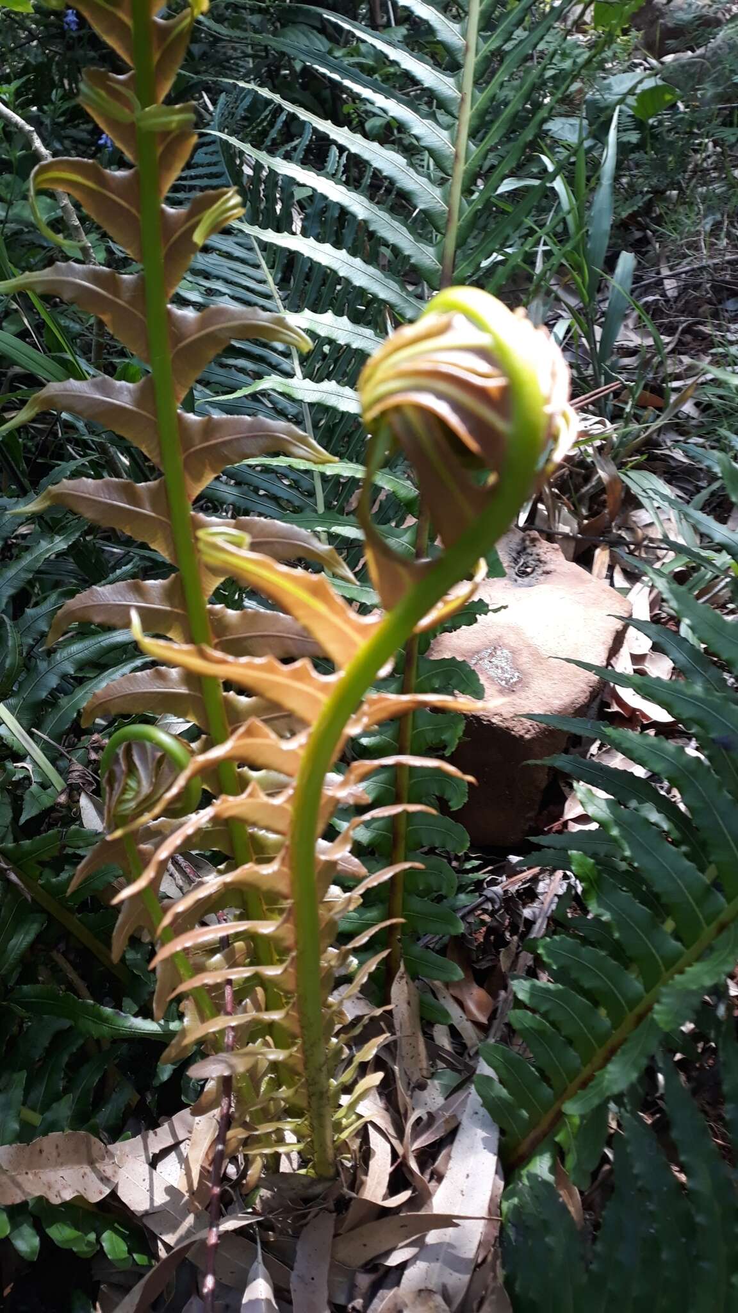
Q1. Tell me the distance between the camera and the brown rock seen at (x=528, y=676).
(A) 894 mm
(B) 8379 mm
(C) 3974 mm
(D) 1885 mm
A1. A

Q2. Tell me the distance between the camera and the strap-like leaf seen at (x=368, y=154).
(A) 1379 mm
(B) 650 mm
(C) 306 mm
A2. B

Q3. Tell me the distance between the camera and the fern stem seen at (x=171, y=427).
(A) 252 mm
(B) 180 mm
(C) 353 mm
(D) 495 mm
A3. D

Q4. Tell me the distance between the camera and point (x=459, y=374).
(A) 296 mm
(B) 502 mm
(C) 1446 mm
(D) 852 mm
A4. A

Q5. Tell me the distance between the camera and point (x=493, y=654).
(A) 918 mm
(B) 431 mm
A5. A

